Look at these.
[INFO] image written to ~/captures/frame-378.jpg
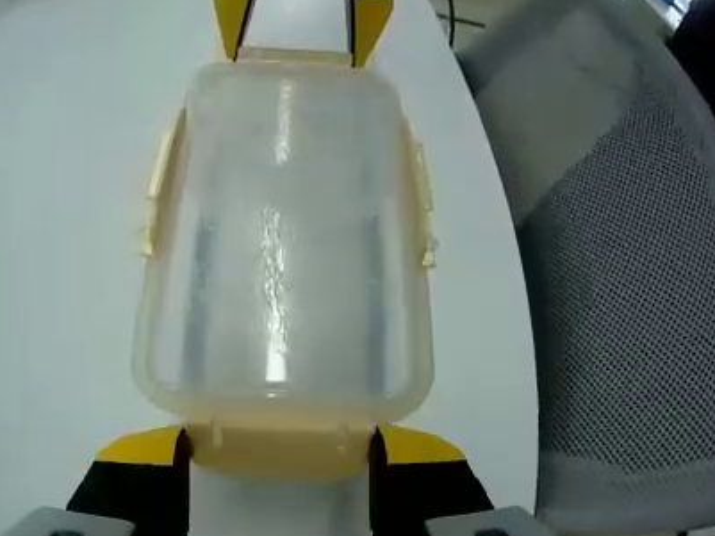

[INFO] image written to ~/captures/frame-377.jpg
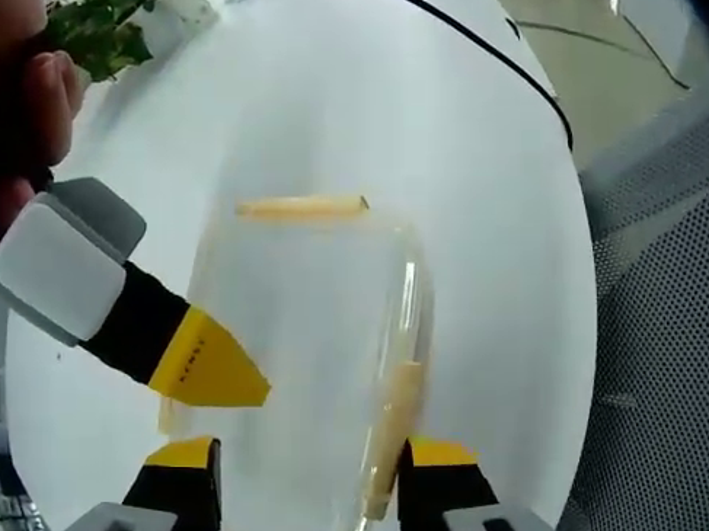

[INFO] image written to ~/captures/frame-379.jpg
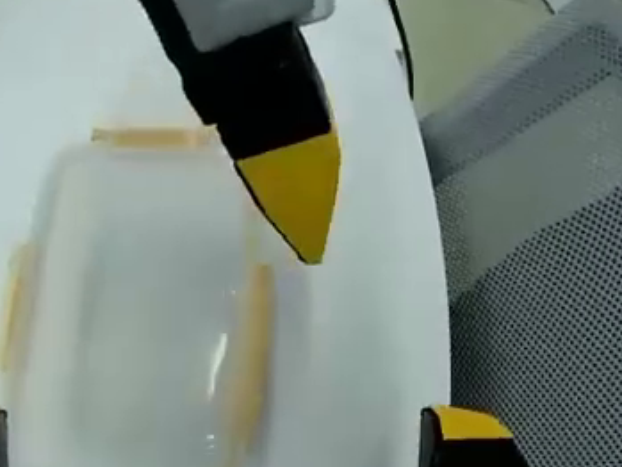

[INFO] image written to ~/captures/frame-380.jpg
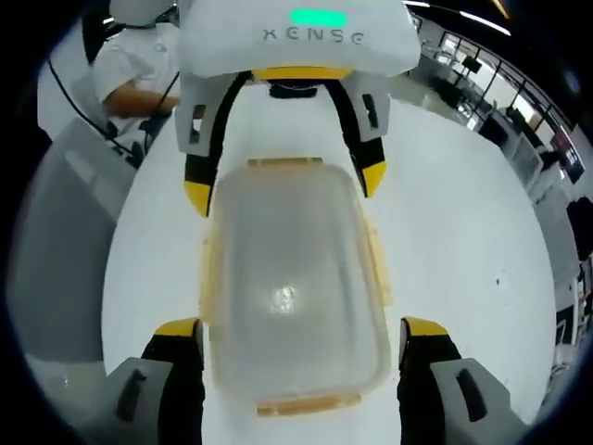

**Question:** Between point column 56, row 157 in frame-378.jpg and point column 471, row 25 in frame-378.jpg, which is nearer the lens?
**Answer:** It's point column 56, row 157 in frame-378.jpg.

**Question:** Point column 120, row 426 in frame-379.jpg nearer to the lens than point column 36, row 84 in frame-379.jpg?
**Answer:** yes

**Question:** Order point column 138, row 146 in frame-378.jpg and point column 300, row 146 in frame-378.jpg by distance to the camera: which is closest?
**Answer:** I'd say point column 300, row 146 in frame-378.jpg.

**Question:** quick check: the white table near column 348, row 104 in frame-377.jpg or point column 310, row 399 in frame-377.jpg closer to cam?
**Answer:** Looks like point column 310, row 399 in frame-377.jpg.

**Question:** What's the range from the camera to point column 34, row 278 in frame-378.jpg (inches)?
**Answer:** The camera is 7.3 in from point column 34, row 278 in frame-378.jpg.

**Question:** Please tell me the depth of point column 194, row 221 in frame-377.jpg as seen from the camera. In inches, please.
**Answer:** The depth is 10.1 in.

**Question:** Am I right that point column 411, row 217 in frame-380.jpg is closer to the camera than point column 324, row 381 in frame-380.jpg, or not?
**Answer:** no

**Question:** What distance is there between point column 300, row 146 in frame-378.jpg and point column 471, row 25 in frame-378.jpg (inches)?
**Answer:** roughly 87.0 in

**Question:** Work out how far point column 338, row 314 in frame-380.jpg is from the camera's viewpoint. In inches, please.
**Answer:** It's 6.1 in away.

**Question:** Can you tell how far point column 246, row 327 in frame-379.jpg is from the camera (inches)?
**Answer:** Its depth is about 8.3 in.

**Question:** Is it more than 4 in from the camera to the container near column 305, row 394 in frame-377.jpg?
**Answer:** yes

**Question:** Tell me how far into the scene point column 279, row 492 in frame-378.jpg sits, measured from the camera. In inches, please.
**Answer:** Around 7.0 in.

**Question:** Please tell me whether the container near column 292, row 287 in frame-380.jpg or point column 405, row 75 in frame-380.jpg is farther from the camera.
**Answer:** The farther one is point column 405, row 75 in frame-380.jpg.

